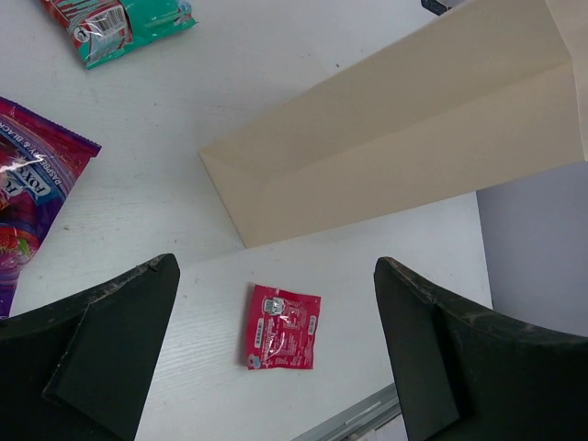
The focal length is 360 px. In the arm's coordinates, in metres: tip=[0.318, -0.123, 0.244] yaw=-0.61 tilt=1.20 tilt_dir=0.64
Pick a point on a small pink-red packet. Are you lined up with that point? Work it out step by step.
Small pink-red packet: pixel (282, 325)
Going straight down, the gripper lands at: (123, 281)
Error right in the image ≈ 0.176 m
Error up in the image ≈ -0.046 m
Image right, in the arm's axes = (cos(yaw), sin(yaw)) = (cos(-0.61), sin(-0.61)) = (0.820, -0.573)
Image up, in the arm's axes = (-sin(yaw), cos(yaw)) = (0.573, 0.820)
Move = error right × image right + error up × image up = 0.176 × (0.820, -0.573) + (-0.046) × (0.573, 0.820) = (0.118, -0.139) m
Target = tip + move = (0.318, -0.123) + (0.118, -0.139) = (0.436, -0.262) m
Distance to move = √(0.118² + (-0.139)²) = 0.182 m
Lined up (within 0.02 m)? 0.182 ≥ 0.02, so no
